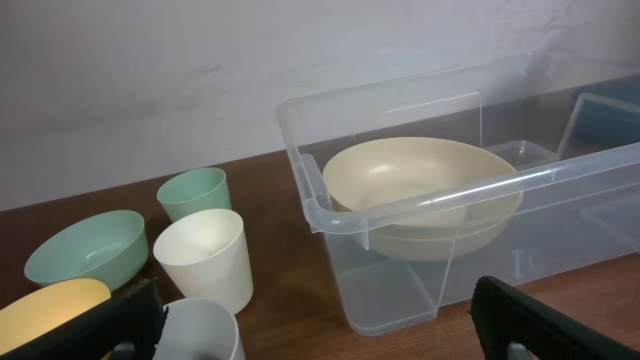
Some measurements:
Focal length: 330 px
For alignment with the pale green bowl at <98, 250>, the direction of travel is left.
To be level with the pale green bowl at <98, 250>, the gripper must still advance 26.2 centimeters.
